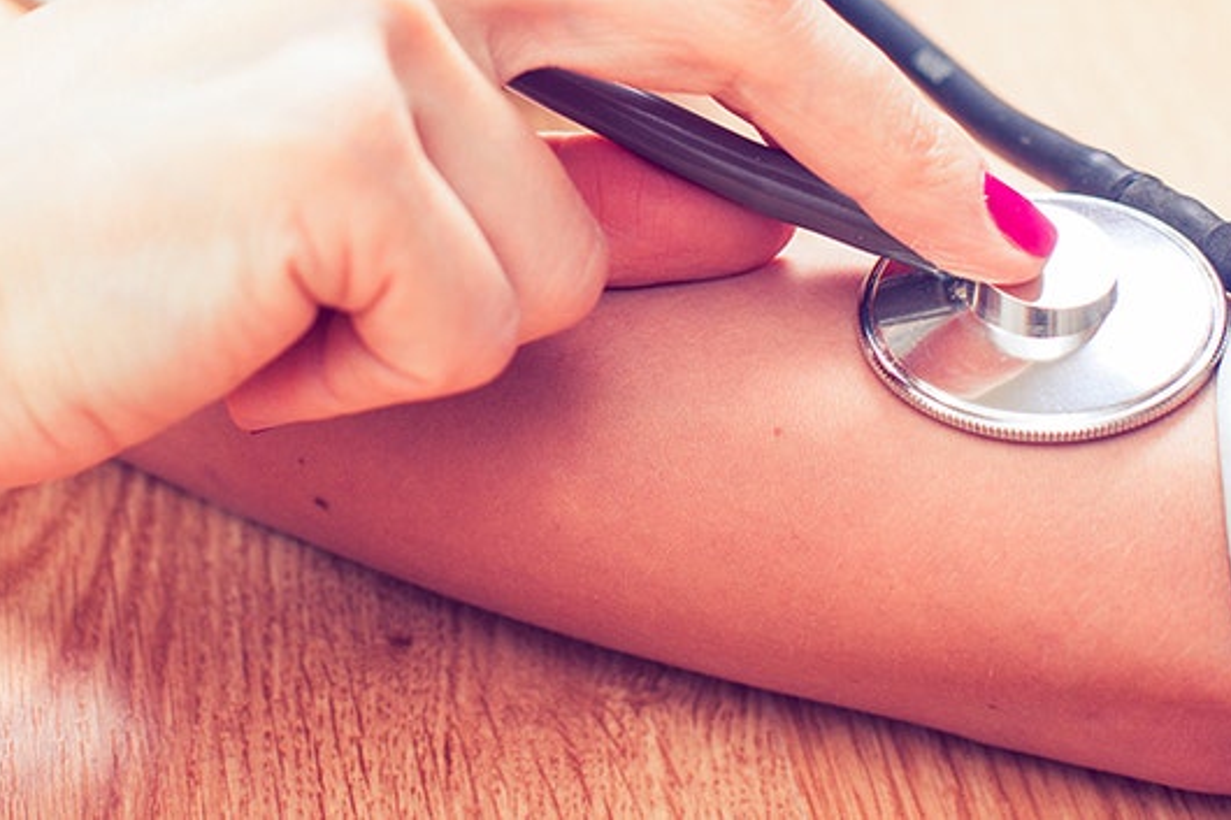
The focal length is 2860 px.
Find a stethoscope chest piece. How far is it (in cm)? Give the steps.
Pixel: (1053, 333)
Edges: (869, 361), (1222, 305)
Apparent span = √((1222 - 869)² + (361 - 305)²) = 357 px
Physical span ≈ 4.4 cm
Distance = focal length × physical span / apparent span = 2860 × 4.4 / 357 = 35.2 cm
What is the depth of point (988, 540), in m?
0.346
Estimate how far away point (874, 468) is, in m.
0.352
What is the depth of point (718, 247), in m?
0.366
